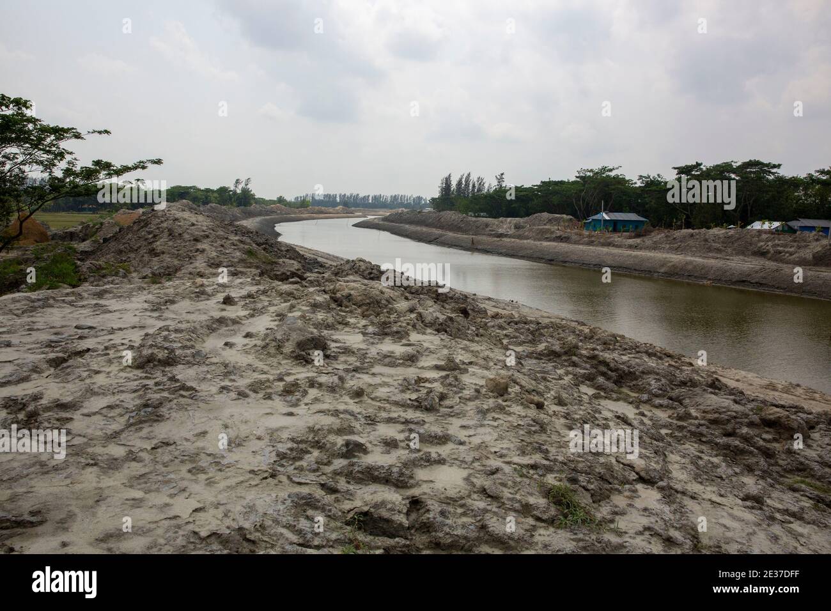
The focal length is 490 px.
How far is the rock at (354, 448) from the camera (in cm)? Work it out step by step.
Opposite edges: (338, 449), (368, 449)
Physical size ≈ 30.2 cm
Apparent size = 368 - 338 = 30 px
Depth = focal length × physical size / apparent size = 490 × 30.2 / 30 = 493.3 cm
